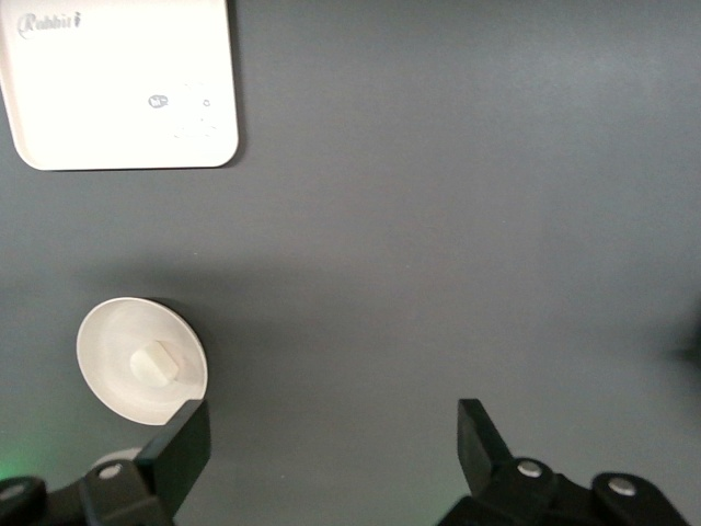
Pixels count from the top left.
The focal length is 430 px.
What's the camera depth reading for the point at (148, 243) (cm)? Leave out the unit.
57.0
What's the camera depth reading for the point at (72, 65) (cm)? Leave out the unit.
51.7
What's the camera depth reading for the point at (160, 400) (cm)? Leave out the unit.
62.4
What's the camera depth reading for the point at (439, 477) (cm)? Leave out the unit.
60.1
